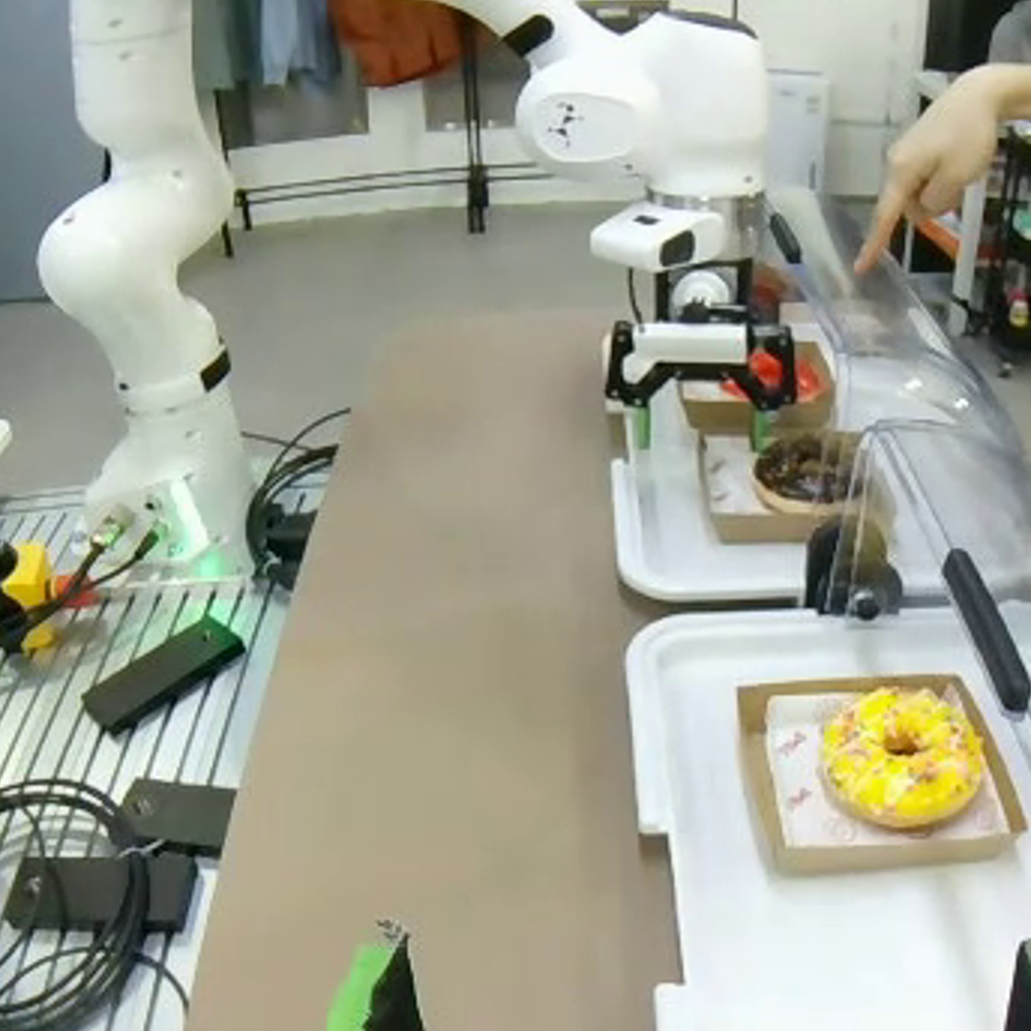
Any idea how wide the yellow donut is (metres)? 0.091
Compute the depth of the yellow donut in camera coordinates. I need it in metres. 0.592
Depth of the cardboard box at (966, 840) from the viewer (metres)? 0.569
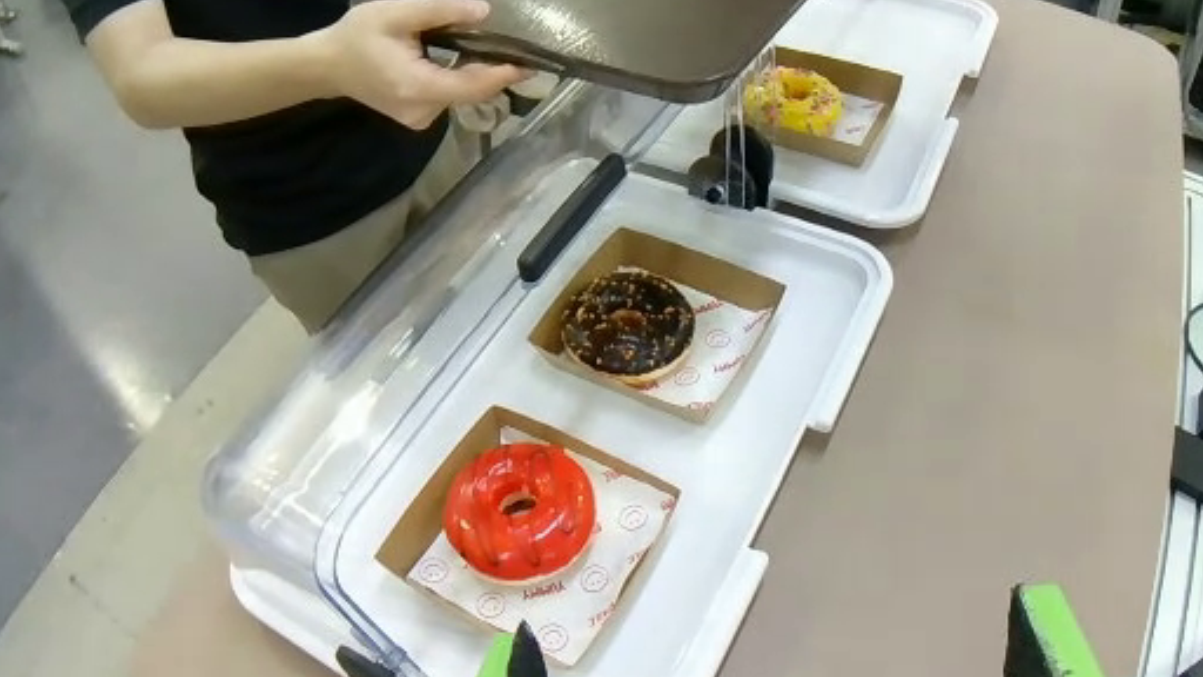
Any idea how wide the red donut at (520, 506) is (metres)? 0.089
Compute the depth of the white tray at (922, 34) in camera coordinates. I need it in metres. 0.889
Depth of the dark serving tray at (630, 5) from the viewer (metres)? 0.515
